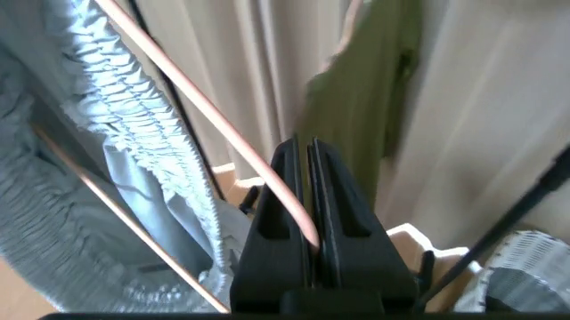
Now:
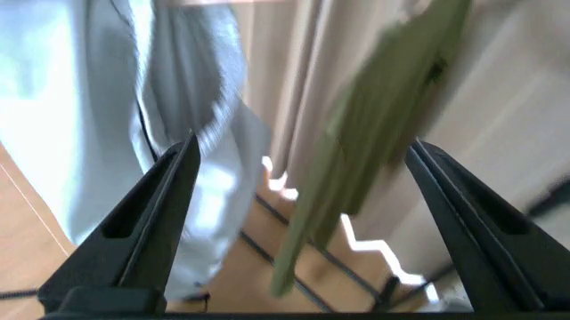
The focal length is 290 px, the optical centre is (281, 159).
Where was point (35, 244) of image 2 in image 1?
out of view
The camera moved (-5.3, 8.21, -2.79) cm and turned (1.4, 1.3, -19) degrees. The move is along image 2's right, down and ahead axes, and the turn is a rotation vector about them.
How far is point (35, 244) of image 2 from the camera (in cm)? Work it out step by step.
Match in image 1: out of view, so can't triangulate
Estimated depth ≈ 103.4 cm
